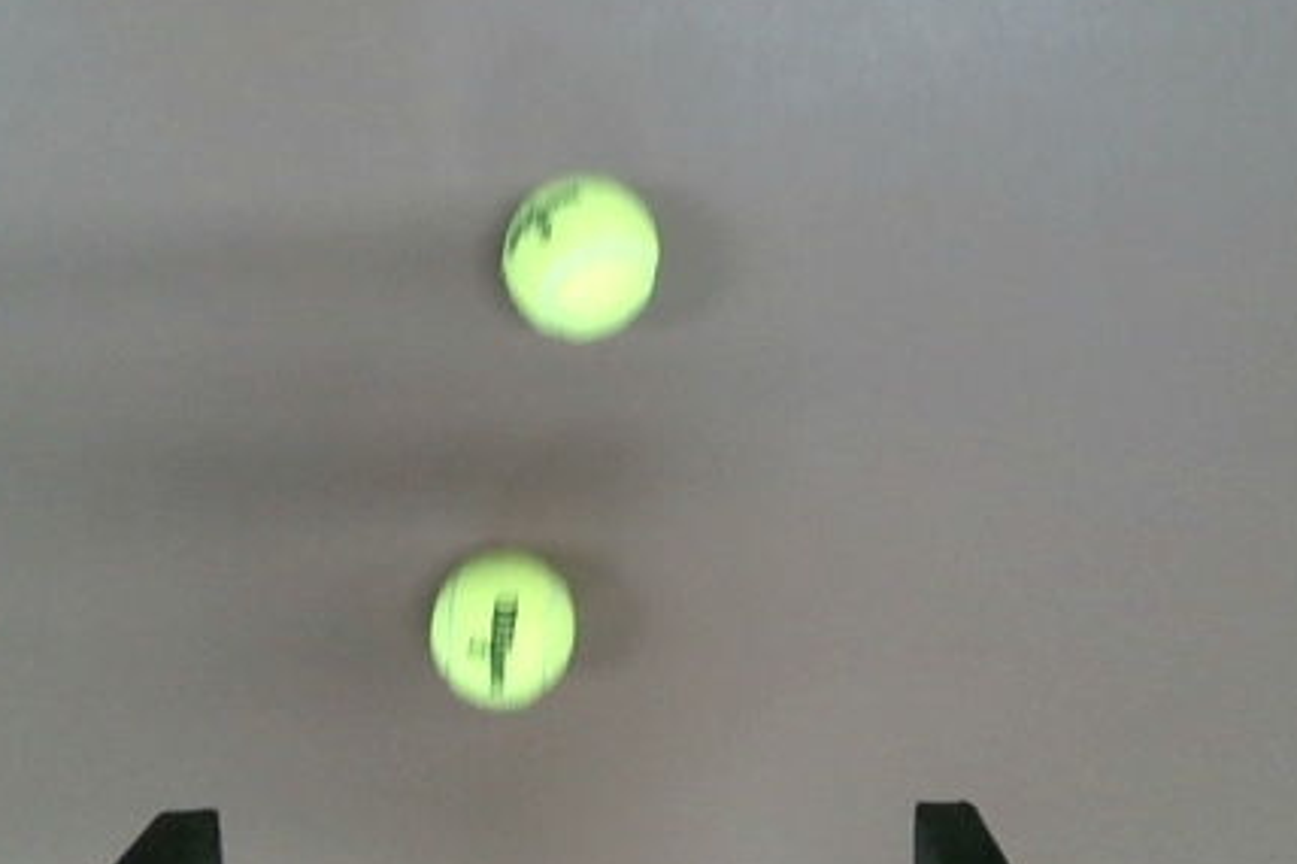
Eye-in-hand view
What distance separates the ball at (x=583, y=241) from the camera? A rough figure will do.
50 cm.

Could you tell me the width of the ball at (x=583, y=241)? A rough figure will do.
7 cm.

